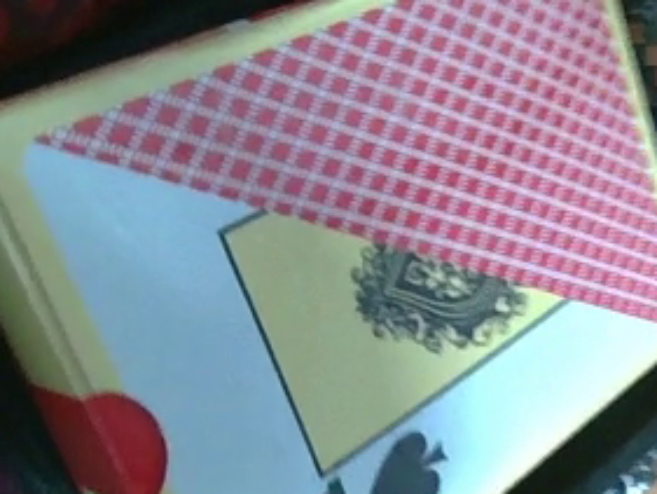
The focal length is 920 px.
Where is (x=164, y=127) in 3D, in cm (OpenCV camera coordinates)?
(-1.6, -1.2, 9.4)

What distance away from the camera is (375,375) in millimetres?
108

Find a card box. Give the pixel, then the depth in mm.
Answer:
(344, 275), 106 mm

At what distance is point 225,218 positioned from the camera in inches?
3.86

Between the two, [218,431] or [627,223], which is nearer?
[218,431]

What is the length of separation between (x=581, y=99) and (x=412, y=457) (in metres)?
0.053

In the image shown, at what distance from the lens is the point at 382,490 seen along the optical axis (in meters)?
0.109

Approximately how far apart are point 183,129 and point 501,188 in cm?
4.4

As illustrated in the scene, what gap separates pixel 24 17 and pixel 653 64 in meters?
0.086

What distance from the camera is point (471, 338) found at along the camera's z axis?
116mm

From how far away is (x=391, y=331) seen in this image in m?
0.110

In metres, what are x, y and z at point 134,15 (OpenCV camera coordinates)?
(-0.022, -0.026, 0.108)

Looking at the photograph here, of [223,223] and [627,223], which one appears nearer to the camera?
[223,223]

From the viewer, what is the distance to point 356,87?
106mm

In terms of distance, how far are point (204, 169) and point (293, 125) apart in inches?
0.46

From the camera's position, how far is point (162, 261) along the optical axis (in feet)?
0.309

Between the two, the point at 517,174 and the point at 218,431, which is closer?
the point at 218,431

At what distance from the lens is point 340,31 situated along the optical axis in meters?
0.105
